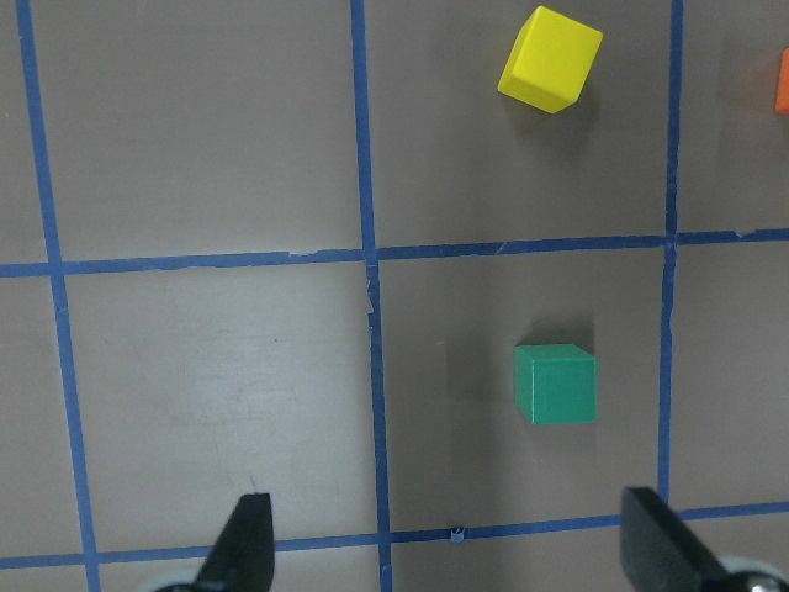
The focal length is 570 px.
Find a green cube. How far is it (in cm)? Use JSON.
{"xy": [554, 384], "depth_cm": 41.6}
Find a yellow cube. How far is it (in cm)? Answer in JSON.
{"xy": [549, 57], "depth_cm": 38.5}
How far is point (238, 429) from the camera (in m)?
0.457
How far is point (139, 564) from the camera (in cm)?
46.7
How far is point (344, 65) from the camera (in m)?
0.423
